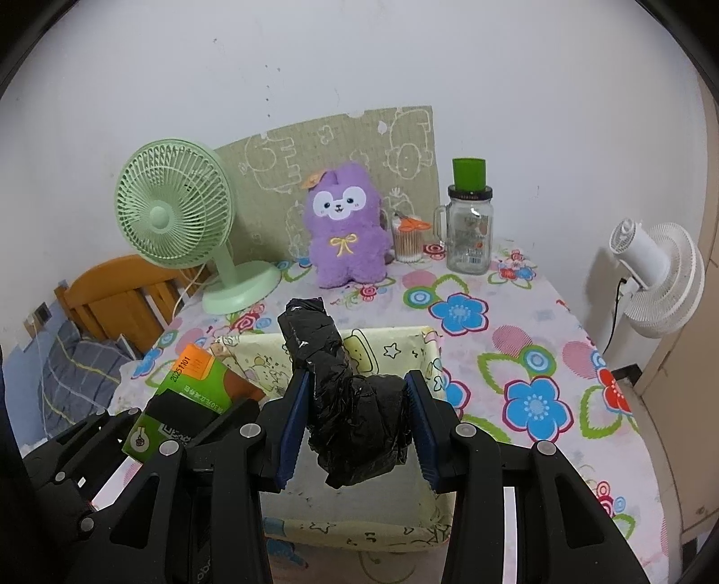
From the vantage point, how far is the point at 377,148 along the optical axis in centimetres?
45.2

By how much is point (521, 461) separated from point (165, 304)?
2.778 ft

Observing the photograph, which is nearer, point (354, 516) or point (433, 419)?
point (433, 419)

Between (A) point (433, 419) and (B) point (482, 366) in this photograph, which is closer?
(A) point (433, 419)

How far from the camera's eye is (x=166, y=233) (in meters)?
0.322

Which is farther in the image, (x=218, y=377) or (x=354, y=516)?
(x=354, y=516)

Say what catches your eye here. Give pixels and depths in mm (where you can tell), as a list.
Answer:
- basket (418, 355)
- black plastic bag roll (346, 387): 116 mm

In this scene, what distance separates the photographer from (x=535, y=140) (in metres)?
0.394

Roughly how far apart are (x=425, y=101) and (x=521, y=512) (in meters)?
0.553

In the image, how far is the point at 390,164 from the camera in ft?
1.539

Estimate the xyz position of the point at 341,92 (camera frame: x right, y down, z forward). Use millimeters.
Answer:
(-28, -388, 388)

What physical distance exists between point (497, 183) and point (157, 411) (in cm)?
60.3

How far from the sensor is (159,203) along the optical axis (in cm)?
29.3

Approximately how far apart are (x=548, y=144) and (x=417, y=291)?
432 mm

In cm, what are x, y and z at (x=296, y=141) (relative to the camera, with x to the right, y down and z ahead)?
(-11.6, -31.5, 44.8)

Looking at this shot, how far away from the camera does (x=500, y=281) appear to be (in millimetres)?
401

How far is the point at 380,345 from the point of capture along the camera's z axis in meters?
0.214

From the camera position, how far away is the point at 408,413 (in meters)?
0.103
